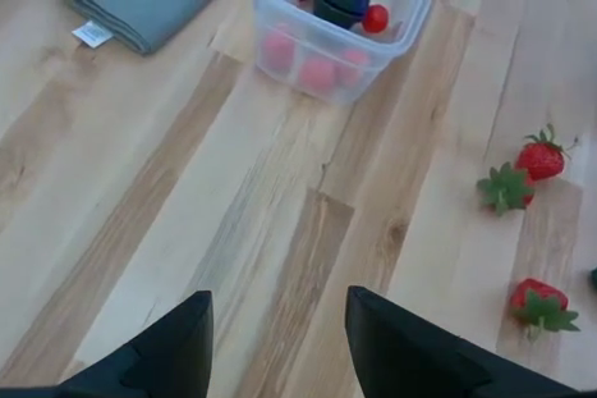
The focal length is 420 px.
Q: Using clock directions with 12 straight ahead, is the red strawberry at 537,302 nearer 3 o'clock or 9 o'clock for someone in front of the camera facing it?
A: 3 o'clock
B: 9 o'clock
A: B
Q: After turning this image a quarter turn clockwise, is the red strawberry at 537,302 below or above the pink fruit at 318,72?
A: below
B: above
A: A
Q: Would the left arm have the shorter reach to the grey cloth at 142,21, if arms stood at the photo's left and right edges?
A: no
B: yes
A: B
